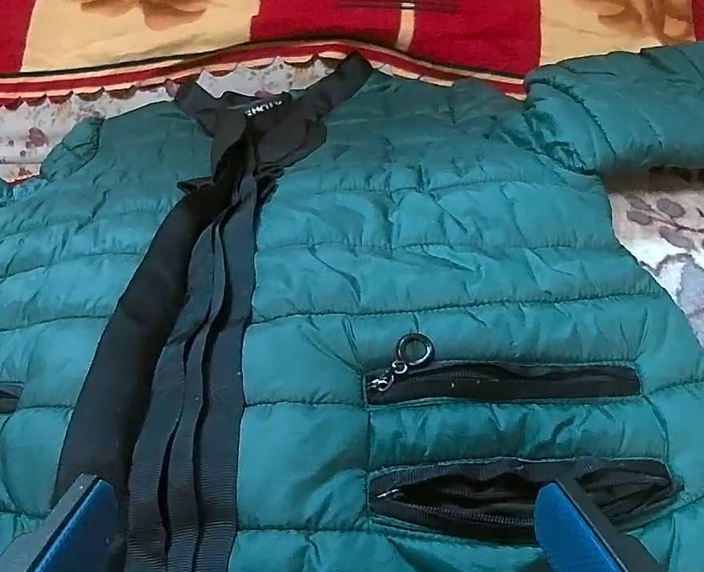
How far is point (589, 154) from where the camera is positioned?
276mm

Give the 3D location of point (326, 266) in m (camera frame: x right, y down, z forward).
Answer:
(-0.012, -0.009, 0.227)

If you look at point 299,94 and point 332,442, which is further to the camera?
point 299,94

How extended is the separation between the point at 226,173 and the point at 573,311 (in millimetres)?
217

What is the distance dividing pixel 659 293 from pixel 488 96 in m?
0.26

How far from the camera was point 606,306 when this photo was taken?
0.650ft

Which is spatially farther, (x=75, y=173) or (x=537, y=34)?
(x=537, y=34)

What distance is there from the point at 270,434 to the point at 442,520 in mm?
66

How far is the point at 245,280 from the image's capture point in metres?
0.23

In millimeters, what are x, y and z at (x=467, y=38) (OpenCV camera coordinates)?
(113, -242, 432)

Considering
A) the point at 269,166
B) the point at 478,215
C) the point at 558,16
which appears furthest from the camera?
the point at 558,16

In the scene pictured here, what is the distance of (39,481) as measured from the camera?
14.9cm

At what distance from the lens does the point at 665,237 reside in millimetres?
288

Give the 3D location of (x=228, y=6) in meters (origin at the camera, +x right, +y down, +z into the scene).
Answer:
(-0.116, -0.281, 0.426)

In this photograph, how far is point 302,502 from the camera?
14.8 centimetres

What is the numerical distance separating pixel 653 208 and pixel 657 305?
0.541 feet

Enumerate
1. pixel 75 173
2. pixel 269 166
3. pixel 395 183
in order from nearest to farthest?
pixel 395 183 < pixel 269 166 < pixel 75 173

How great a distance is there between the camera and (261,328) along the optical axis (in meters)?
0.20

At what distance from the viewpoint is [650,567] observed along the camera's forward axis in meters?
0.07

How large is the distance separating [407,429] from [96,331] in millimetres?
146

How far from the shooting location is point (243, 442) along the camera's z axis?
16.4cm

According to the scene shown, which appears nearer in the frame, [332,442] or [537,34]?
[332,442]

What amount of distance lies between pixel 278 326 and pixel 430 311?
63 millimetres
